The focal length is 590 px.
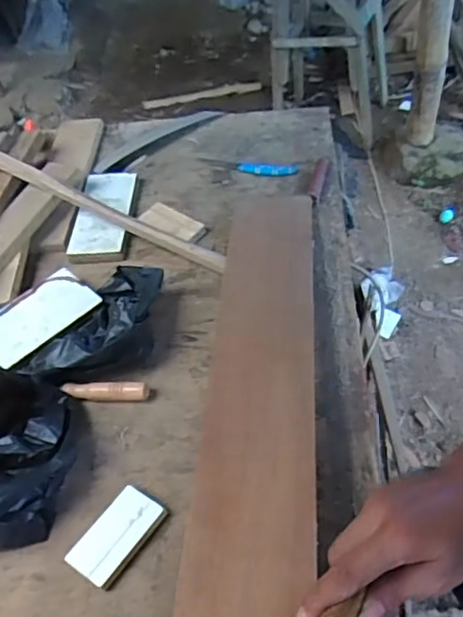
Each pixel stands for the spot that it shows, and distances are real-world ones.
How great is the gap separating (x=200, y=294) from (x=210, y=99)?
192.1cm

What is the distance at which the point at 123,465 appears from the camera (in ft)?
2.322

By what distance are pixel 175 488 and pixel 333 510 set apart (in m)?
0.183

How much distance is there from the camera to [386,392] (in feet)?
5.357

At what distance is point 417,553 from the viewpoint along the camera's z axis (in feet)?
1.223

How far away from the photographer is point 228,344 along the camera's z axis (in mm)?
740

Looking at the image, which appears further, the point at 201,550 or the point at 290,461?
the point at 290,461

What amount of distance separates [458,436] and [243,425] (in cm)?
109.5

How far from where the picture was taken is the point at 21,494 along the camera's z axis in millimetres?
640

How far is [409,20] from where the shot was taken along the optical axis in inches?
91.08

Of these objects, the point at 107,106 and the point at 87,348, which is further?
the point at 107,106

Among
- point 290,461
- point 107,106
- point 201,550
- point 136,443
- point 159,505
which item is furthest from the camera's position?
point 107,106

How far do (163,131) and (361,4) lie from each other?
1288 mm

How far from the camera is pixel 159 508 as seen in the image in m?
0.654

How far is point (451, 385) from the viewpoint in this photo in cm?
162.0

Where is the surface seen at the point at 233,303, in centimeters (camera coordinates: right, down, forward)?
(0.4, -0.5, 80.4)

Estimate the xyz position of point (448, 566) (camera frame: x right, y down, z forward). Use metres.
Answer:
(0.145, 0.173, 0.378)

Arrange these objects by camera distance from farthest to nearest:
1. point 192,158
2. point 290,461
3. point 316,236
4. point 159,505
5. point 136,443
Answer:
1. point 192,158
2. point 316,236
3. point 136,443
4. point 159,505
5. point 290,461

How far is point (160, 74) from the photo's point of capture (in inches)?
108.70

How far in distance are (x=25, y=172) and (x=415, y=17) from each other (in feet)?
6.380

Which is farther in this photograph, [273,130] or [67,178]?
[273,130]

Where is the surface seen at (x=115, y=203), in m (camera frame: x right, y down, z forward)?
(-0.188, -0.170, 1.000)

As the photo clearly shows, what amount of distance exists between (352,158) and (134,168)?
122.5 centimetres
